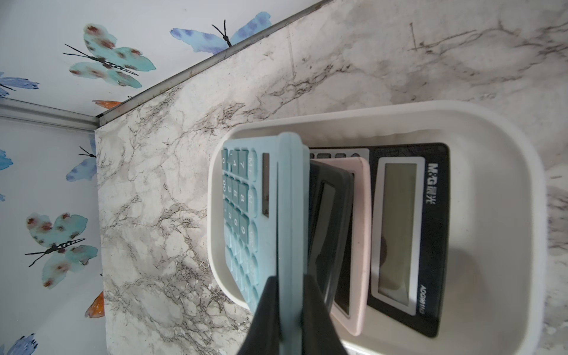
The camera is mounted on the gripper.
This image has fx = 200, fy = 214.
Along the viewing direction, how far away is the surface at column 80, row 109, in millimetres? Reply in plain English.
From where the picture was taken, the surface at column 80, row 109 is about 452 millimetres away.

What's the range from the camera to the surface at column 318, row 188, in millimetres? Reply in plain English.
The surface at column 318, row 188 sits 137 millimetres from the camera.

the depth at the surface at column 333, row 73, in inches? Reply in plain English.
The depth of the surface at column 333, row 73 is 8.6 inches.

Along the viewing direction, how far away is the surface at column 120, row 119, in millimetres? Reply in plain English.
The camera sees the surface at column 120, row 119 at a depth of 410 millimetres.

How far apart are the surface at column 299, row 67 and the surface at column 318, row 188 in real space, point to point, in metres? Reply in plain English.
The actual distance between the surface at column 299, row 67 and the surface at column 318, row 188 is close to 0.163 metres.

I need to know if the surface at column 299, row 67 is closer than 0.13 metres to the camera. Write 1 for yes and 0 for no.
0

